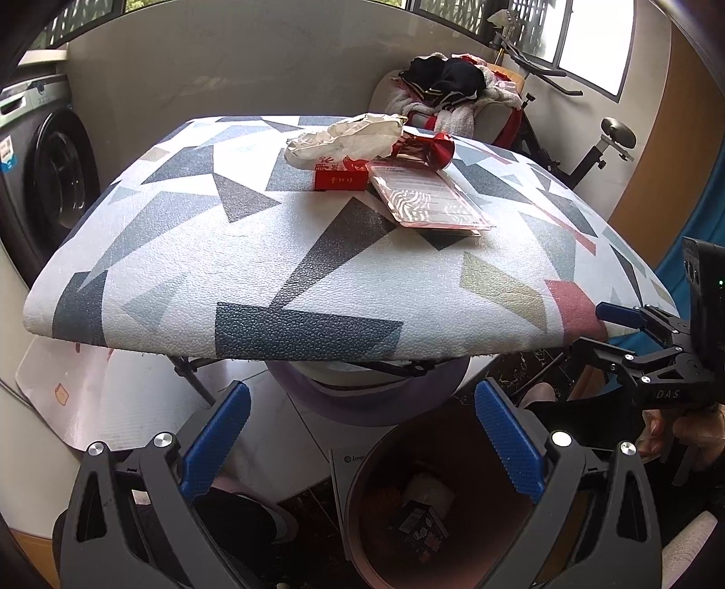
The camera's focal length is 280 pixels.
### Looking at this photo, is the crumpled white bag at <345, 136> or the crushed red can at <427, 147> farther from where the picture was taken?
crushed red can

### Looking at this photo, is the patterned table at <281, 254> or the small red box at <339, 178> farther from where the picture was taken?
small red box

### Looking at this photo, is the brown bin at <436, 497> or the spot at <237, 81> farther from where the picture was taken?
spot at <237, 81>

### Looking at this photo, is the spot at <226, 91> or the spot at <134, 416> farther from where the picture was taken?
spot at <226, 91>

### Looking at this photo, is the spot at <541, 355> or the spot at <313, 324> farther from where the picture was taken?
spot at <541, 355>

